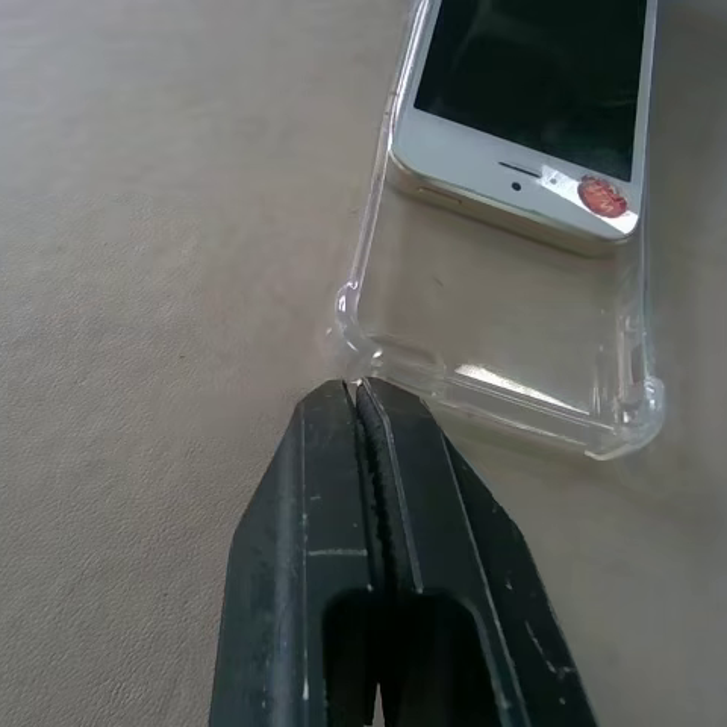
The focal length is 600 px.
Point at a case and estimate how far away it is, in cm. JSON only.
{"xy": [518, 333], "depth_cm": 11.3}
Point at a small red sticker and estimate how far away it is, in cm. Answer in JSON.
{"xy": [595, 193], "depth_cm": 12.0}
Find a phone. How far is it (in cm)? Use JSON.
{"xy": [474, 127], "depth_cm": 12.2}
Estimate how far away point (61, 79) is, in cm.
12.7
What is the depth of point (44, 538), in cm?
8.8
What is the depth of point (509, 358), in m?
0.111
